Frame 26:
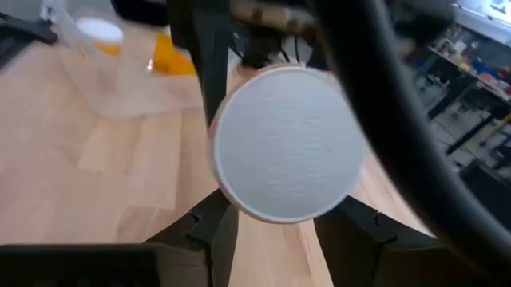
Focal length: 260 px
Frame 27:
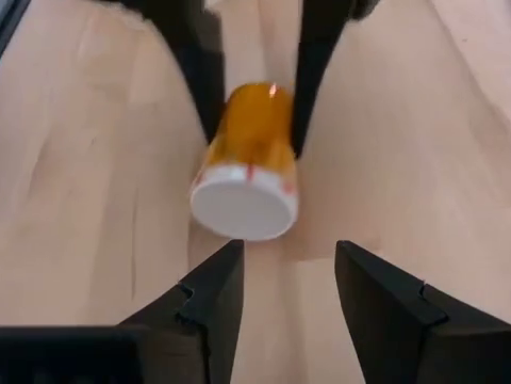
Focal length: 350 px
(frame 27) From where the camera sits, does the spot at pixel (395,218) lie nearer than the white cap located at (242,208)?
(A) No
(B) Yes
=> A
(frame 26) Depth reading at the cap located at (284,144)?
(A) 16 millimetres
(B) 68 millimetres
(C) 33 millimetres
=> B
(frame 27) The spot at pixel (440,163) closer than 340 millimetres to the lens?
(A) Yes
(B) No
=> A
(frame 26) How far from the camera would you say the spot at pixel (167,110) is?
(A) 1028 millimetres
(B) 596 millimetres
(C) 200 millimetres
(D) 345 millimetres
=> D
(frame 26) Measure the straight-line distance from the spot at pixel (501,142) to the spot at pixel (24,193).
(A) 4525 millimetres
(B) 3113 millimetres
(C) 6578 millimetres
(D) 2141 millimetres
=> A
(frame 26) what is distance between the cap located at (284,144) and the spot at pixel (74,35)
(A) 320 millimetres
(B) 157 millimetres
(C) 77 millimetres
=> A
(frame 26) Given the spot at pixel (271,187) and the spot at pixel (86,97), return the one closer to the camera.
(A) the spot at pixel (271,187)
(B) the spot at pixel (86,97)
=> A
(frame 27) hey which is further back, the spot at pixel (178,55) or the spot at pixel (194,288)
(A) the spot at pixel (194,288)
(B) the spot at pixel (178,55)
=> B
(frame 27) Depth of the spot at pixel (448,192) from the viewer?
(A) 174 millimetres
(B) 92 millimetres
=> A
